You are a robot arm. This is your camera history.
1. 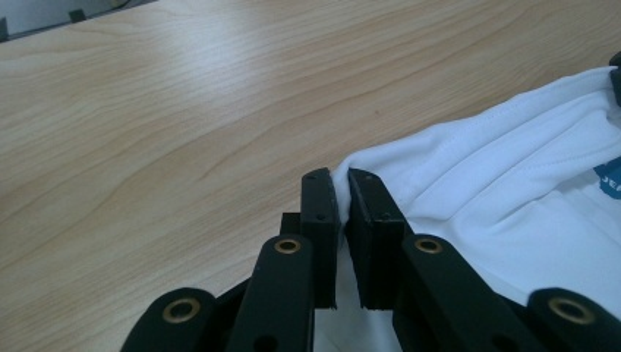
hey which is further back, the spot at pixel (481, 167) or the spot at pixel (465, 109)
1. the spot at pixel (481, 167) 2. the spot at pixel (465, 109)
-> 2
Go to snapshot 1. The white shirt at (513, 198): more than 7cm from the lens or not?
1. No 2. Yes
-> 2
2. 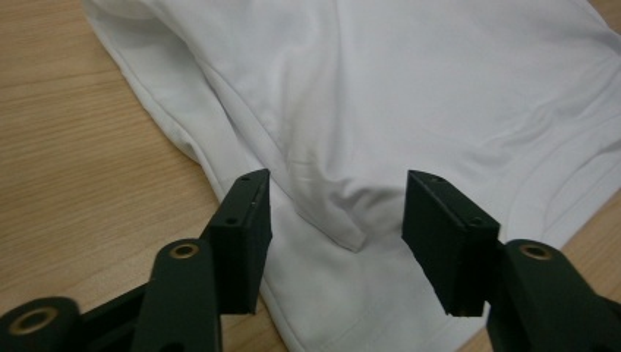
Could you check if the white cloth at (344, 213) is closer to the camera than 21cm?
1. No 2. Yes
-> 2
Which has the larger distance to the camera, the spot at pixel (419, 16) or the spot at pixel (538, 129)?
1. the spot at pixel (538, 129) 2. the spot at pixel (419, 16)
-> 2
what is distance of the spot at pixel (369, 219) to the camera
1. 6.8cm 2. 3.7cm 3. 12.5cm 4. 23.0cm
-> 3
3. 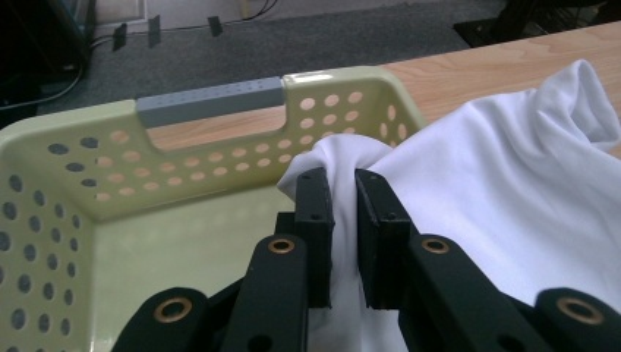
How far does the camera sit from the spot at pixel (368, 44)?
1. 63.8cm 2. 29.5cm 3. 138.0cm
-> 3
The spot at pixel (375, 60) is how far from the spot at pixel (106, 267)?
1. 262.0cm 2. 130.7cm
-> 2
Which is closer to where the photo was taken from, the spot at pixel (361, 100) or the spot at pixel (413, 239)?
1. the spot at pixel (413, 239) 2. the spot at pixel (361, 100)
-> 1
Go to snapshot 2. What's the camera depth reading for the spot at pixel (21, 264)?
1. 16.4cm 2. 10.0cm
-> 2
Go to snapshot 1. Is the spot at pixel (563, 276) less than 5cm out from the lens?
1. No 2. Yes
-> 1
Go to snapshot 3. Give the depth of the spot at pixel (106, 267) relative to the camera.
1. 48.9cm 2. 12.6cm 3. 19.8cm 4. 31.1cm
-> 3
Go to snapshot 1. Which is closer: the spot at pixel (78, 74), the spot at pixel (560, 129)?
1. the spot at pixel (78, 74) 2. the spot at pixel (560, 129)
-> 2
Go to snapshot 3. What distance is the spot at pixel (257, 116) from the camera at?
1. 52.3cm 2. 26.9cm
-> 2
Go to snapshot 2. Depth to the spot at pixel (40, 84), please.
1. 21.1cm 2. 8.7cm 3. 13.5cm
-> 3
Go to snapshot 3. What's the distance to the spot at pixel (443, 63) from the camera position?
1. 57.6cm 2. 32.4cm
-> 2
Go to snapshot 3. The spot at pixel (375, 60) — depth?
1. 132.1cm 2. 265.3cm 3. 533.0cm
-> 1
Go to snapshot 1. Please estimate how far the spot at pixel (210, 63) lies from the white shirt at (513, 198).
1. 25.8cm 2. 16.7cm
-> 2
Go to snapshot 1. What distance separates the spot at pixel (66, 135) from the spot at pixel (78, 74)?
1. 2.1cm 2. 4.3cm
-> 2
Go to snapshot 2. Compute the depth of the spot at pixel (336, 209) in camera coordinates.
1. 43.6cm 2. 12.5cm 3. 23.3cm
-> 2
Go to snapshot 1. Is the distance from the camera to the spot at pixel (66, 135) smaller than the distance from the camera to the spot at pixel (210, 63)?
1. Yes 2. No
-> 1
